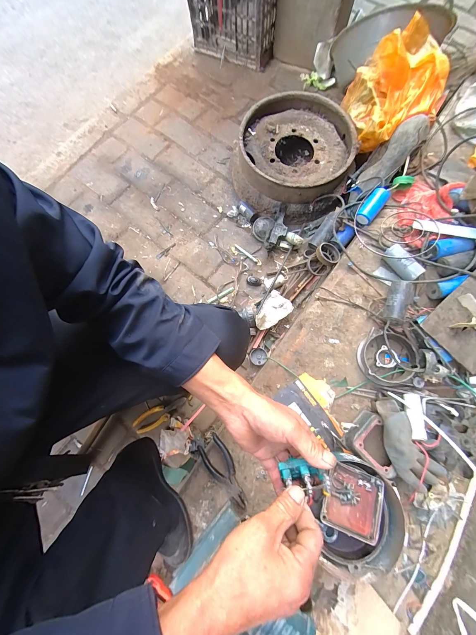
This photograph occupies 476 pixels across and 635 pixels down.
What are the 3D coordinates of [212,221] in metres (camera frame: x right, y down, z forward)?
(-0.099, -0.374, 0.956)

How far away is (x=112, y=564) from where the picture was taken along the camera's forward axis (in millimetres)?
355

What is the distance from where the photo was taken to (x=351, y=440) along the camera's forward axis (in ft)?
1.809

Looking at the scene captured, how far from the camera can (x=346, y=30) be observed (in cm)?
90.2

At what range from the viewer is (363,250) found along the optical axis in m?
0.708

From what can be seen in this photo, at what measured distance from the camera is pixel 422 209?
716 millimetres

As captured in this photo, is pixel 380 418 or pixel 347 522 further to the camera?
pixel 380 418

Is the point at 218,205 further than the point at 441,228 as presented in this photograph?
Yes

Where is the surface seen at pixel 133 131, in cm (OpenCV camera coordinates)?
(-47.4, -84.6, 111.7)

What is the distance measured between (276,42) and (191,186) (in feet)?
3.282

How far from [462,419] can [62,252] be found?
839 millimetres

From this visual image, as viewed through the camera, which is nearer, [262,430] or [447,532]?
[262,430]

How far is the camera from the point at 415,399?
56.9 cm

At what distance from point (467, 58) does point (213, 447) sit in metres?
1.520

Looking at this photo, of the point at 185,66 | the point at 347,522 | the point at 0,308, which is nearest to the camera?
the point at 0,308

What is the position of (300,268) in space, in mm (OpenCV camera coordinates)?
(223, -174, 859)

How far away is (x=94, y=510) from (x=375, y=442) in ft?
1.928

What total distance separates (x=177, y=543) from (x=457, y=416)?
0.686 meters

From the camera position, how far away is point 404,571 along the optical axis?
518mm

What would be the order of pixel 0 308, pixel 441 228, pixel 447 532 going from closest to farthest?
pixel 0 308 < pixel 447 532 < pixel 441 228

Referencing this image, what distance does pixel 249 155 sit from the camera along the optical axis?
2.912ft

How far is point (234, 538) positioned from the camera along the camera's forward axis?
0.228m

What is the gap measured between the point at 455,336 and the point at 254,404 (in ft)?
1.807
